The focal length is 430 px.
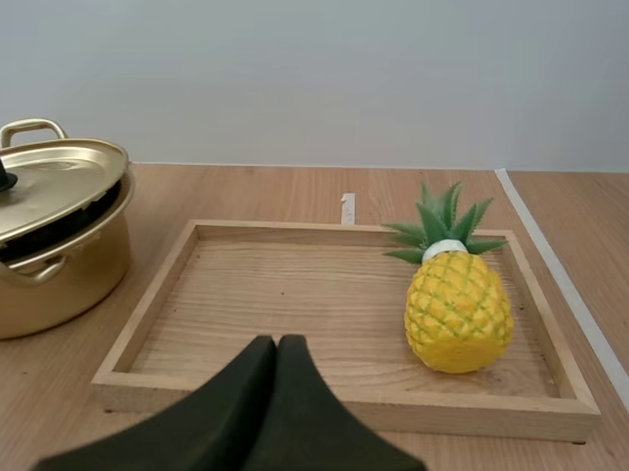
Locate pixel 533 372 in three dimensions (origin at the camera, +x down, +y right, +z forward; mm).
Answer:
(80, 127, 245)

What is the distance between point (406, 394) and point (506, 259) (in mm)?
155

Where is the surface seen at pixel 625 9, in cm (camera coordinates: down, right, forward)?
(-19.8, 27.1, 36.6)

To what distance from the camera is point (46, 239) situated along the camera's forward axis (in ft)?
0.852

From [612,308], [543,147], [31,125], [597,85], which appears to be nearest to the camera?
[612,308]

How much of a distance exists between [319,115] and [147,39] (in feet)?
0.593

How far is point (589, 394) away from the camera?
0.213m

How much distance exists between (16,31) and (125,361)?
0.371 metres

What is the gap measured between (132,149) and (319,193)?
0.227 m

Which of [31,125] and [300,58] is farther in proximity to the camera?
[300,58]

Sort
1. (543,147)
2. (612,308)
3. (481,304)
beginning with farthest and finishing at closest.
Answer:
(543,147)
(612,308)
(481,304)

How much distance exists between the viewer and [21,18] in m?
0.419

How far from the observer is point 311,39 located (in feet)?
1.331

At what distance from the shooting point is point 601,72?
0.398 metres

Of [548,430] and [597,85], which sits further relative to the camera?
[597,85]

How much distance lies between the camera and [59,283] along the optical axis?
0.273 meters

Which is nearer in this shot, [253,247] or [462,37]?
[253,247]

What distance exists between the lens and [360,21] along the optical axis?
1.287 feet

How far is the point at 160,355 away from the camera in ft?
0.865

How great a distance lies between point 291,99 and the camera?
0.443 meters

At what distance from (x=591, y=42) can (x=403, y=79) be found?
6.77 inches

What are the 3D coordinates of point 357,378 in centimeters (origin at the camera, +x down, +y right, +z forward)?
(8.2, 2.5, 24.6)

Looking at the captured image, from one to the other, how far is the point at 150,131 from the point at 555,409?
451mm
